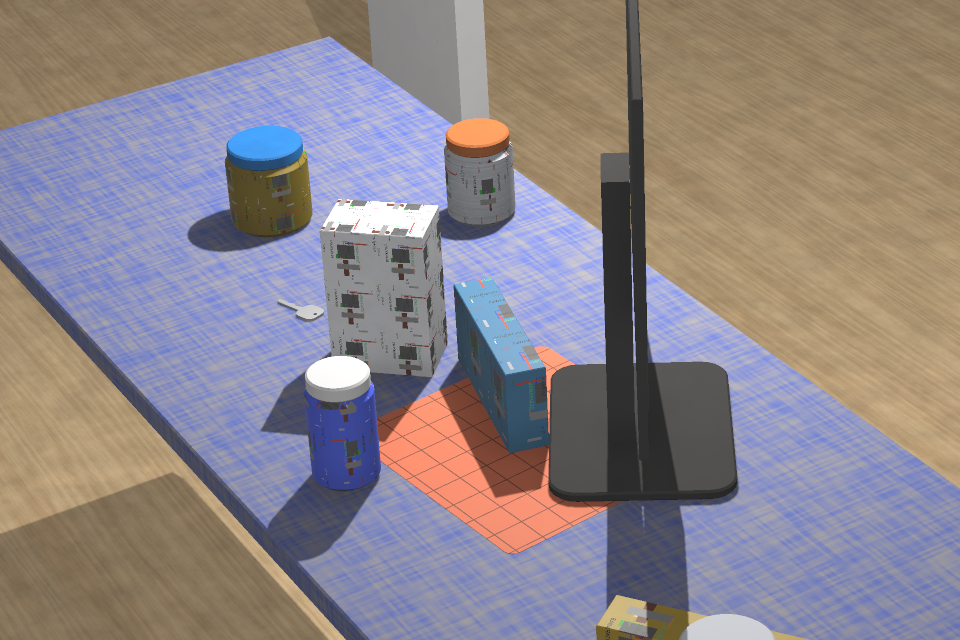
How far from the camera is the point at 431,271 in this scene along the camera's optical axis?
7.793ft

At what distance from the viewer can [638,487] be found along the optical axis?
221.6 cm

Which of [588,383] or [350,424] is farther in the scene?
[588,383]

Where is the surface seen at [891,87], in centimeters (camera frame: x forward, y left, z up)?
(485.4, -80.7, 45.6)

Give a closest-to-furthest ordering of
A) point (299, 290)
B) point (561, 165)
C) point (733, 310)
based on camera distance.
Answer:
1. point (299, 290)
2. point (733, 310)
3. point (561, 165)

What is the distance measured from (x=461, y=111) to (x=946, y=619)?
2.36 meters

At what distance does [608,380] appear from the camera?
7.371 ft

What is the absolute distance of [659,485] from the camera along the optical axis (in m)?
2.22

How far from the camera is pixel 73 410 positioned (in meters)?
3.99

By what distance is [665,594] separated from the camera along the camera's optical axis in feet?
6.88

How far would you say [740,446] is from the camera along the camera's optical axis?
2282 mm

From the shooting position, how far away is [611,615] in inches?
79.24

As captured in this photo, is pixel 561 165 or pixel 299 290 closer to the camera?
pixel 299 290

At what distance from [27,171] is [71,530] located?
1.00m

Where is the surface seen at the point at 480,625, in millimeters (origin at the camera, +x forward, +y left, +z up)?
(2073, 0, -256)

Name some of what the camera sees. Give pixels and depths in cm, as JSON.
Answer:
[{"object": "jar", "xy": [479, 172], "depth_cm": 262.7}]

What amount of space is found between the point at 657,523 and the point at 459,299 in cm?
32.9

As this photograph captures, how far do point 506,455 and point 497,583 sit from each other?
0.19 m
